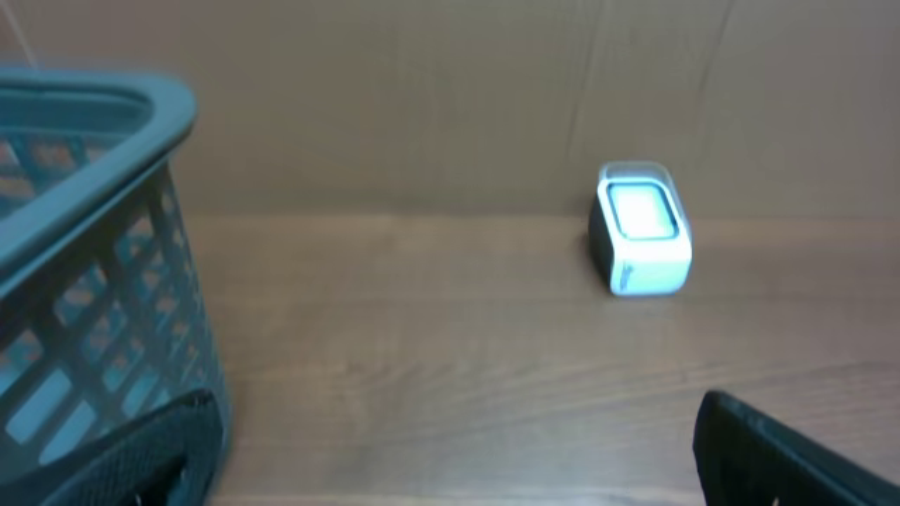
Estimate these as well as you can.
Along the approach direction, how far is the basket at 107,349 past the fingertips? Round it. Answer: 9 centimetres.
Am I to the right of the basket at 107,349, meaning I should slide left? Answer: Yes.
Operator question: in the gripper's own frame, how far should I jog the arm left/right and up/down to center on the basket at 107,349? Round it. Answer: Left 15 centimetres, then down 5 centimetres.
